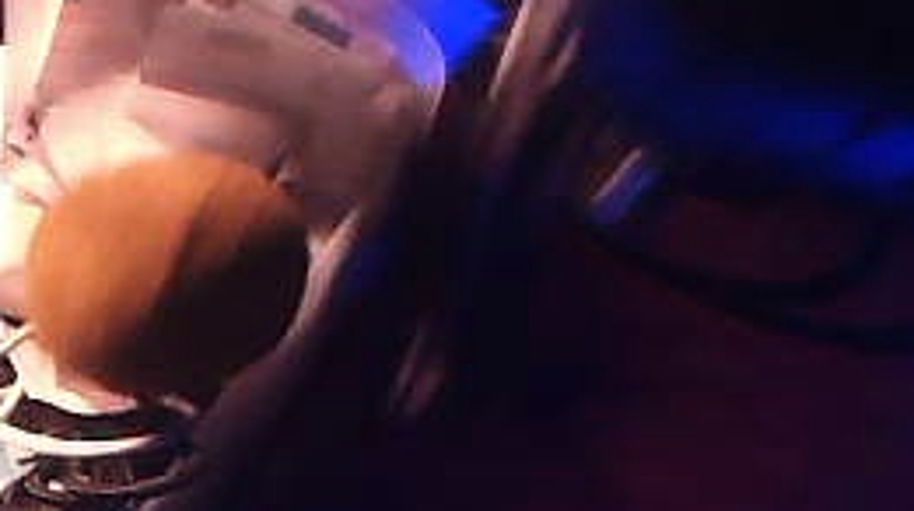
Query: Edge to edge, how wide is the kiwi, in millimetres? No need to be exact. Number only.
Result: 64
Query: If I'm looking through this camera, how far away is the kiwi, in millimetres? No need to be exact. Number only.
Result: 363
